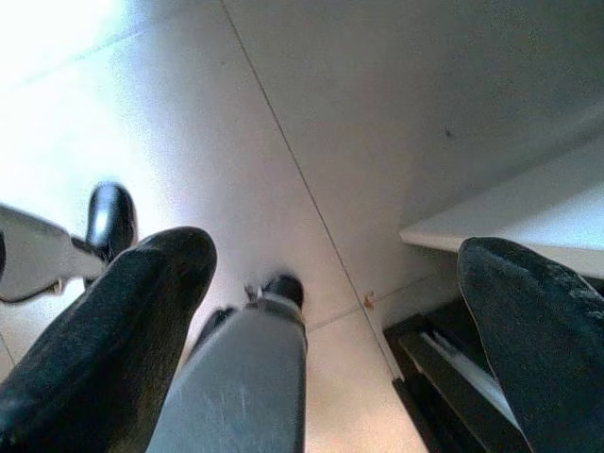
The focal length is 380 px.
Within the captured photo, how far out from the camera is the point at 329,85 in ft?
2.03

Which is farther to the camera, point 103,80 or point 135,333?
point 103,80

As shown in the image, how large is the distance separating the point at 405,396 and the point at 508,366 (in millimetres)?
592

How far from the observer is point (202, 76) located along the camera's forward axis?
0.62m

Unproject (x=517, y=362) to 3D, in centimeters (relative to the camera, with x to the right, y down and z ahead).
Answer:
(4.4, 2.9, 7.8)

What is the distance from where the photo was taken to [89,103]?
2.046 feet

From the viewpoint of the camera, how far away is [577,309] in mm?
63

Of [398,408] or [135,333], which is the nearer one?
[135,333]

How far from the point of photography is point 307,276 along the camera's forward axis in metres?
0.65

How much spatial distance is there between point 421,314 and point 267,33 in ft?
1.74

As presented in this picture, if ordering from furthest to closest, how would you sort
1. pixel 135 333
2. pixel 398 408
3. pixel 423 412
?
1. pixel 398 408
2. pixel 423 412
3. pixel 135 333

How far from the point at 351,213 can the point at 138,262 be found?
0.58 m

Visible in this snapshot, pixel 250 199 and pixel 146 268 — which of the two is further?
pixel 250 199

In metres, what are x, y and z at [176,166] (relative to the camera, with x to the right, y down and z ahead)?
(-0.209, -0.092, 0.633)

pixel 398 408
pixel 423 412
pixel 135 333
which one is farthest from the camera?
pixel 398 408

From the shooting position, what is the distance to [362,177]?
2.083 feet

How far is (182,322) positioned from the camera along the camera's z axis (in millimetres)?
84

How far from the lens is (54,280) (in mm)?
424

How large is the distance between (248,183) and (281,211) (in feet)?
0.24

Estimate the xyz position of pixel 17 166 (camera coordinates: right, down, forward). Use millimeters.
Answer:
(-472, -92, 631)

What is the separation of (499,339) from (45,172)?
0.73 metres

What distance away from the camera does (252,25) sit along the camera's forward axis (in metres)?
0.61

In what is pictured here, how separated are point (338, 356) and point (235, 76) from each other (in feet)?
1.64
